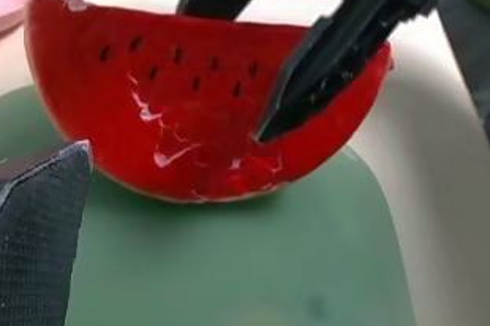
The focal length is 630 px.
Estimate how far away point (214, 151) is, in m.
0.27
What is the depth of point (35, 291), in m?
0.08
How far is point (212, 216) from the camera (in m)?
0.28
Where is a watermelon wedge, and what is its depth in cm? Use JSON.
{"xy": [165, 90], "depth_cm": 26.2}
